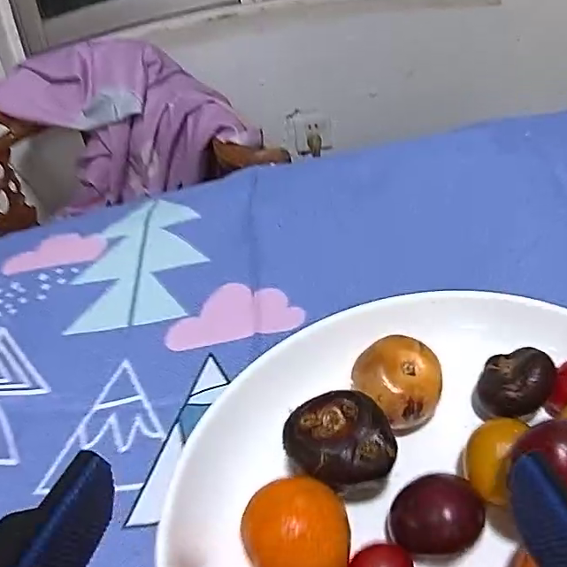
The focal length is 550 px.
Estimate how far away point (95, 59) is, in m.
0.823
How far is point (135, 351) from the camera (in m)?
0.328
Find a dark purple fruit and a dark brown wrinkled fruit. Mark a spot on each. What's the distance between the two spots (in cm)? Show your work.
Dark purple fruit: pixel (439, 514), depth ~ 19.5 cm
Dark brown wrinkled fruit: pixel (340, 439), depth ~ 21.2 cm
Offset in the image plane ~ 4.6 cm
Depth offset = 21.2 - 19.5 = 1.7 cm
Distance = sqrt(offset in the image plane**2 + depth offset**2) = sqrt(4.6**2 + 1.7**2) = 4.9 cm
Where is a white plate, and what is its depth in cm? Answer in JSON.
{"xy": [208, 490], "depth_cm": 22.7}
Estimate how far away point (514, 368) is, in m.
0.249
